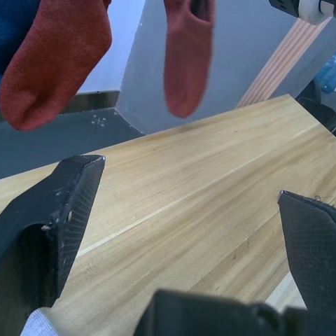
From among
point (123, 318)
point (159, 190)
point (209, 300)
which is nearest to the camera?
point (209, 300)

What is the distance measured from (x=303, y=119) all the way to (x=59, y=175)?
52.6cm

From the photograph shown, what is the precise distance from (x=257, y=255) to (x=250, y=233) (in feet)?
0.086

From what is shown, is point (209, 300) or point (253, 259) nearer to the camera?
point (209, 300)

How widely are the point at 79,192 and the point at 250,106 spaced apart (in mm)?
478

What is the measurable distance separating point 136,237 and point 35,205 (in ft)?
0.734

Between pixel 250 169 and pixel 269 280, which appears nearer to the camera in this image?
pixel 269 280

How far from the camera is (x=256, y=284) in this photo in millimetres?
277

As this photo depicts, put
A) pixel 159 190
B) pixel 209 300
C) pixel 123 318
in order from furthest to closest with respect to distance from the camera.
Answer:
pixel 159 190, pixel 123 318, pixel 209 300

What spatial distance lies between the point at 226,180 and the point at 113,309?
0.681 feet

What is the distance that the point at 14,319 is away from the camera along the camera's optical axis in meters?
0.062

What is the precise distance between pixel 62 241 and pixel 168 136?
33.8 centimetres

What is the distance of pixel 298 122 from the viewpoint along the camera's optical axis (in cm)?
50.1

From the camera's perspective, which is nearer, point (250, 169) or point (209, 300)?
point (209, 300)

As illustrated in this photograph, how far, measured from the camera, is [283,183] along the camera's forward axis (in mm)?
383

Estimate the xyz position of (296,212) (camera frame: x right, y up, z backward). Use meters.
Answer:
(0.044, -0.015, -0.094)

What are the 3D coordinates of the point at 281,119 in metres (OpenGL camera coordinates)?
(0.204, 0.087, -0.494)

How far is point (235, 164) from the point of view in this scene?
0.389 m

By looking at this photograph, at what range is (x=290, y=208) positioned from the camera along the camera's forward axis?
0.099 meters

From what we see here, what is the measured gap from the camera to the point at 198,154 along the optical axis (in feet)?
1.259

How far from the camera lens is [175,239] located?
0.290m

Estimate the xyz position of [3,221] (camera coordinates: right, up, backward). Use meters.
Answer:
(-0.036, -0.012, -0.061)

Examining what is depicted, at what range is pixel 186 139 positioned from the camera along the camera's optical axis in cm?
40.1
